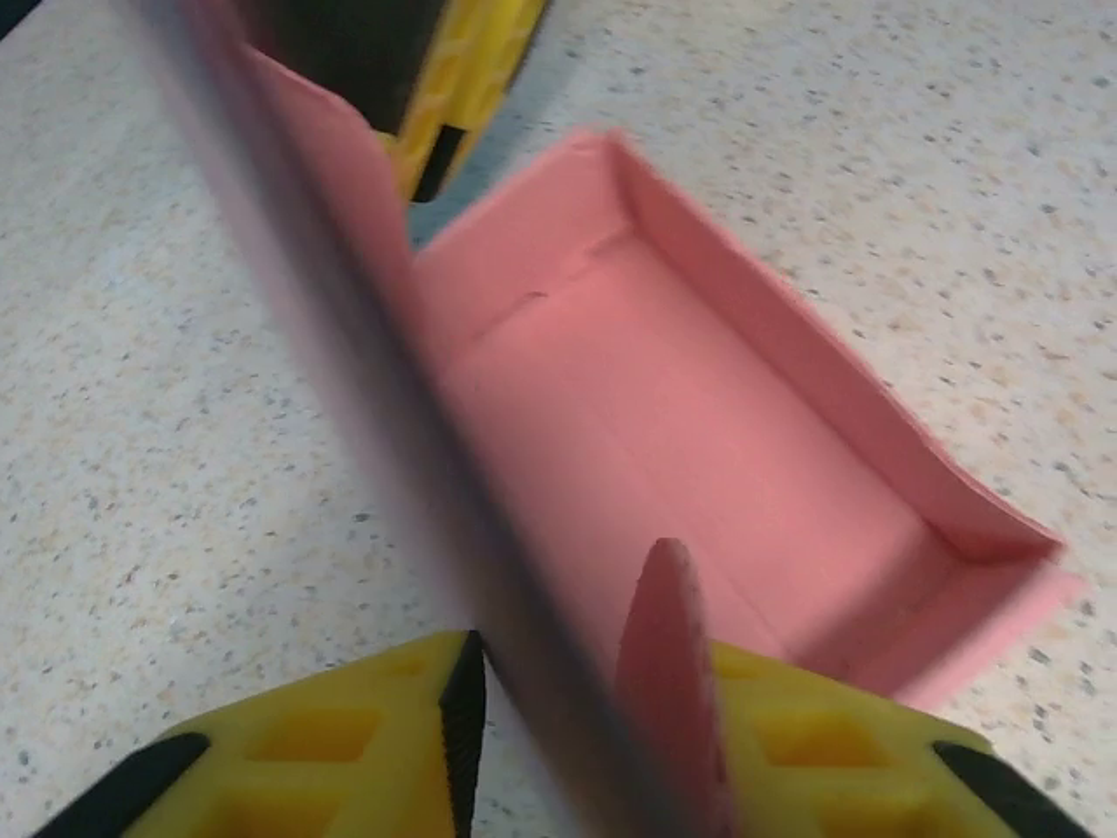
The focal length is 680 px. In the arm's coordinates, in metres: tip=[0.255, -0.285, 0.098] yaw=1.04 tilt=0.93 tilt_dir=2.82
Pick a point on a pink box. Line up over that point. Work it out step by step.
Pink box: pixel (646, 391)
Where the gripper would land: (664, 694)
Gap right in the picture ≈ 0.000 m
Gap up in the picture ≈ 0.081 m
Picture right, in the arm's axes = (cos(yaw), sin(yaw)) = (cos(1.04), sin(1.04)) = (0.506, 0.862)
Picture up, in the arm's axes = (-sin(yaw), cos(yaw)) = (-0.862, 0.506)
Move = gap right × picture right + gap up × picture up = 0.000 × (0.506, 0.862) + 0.081 × (-0.862, 0.506) = (-0.070, 0.041) m
Goal = tip + move = (0.255, -0.285) + (-0.070, 0.041) = (0.185, -0.244) m
Length of the move = √((-0.070)² + 0.041²) = 0.081 m
Already lined up (within 0.02 m)? 0.081 ≥ 0.02, so no
